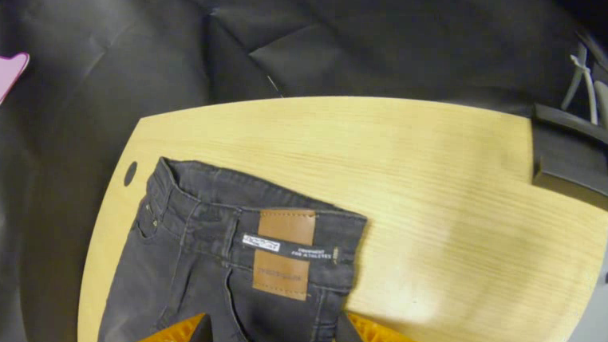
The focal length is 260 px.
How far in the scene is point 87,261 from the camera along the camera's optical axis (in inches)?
16.84

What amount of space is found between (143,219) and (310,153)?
25.8 centimetres

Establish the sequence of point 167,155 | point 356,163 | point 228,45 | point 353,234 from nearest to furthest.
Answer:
1. point 353,234
2. point 356,163
3. point 167,155
4. point 228,45

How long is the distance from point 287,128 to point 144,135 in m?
0.385

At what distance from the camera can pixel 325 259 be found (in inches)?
5.88

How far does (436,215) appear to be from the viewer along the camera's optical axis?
131mm

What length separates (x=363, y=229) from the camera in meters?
0.148

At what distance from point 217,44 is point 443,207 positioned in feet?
2.496

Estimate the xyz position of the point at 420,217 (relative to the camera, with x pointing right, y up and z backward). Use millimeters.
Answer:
(68, -27, -136)

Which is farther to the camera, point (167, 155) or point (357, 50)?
point (357, 50)

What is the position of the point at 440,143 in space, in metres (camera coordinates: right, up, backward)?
(0.086, 0.023, -0.146)

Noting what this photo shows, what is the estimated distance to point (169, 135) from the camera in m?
0.360

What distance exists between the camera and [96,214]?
475 mm

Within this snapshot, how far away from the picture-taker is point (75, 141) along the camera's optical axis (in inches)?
16.15

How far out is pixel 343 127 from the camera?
0.621ft

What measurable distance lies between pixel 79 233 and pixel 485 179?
740 millimetres

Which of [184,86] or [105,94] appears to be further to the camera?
[184,86]

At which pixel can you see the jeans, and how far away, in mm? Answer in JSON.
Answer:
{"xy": [231, 295], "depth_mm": 176}
